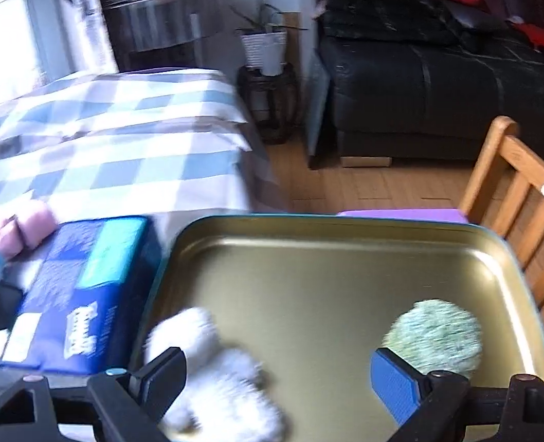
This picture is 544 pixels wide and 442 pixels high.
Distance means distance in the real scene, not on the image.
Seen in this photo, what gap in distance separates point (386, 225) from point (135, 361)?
22.7cm

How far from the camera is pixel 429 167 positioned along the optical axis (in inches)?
44.20

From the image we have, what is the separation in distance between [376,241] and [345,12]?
957 mm

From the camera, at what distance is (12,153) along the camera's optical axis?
0.542 metres

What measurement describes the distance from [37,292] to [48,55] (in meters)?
1.329

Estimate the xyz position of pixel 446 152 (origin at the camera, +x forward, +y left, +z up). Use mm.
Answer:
(1062, -520, 216)

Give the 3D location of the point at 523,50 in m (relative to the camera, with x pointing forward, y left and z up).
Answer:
(1.142, -0.949, 0.686)

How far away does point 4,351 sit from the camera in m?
0.207

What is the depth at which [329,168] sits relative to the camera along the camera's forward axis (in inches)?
44.52

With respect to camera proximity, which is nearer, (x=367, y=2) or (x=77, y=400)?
(x=77, y=400)

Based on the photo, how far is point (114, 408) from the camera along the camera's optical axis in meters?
0.069

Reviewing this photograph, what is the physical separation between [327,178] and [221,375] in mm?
911

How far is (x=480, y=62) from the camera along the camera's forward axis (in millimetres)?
944

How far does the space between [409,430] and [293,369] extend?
7.90 inches

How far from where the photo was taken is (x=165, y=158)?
1.601 feet

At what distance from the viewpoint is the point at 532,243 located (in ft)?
1.106

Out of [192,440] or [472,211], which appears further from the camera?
[472,211]

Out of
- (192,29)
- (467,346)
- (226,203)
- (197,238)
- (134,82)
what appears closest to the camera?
(467,346)

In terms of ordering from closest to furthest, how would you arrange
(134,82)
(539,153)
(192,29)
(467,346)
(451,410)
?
(451,410), (467,346), (134,82), (192,29), (539,153)

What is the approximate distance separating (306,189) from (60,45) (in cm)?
105.1

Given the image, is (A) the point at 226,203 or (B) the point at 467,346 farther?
(A) the point at 226,203

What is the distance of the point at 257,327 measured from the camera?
27.9 cm

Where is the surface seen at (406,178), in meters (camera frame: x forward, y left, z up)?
(1.079, -0.392, 0.131)
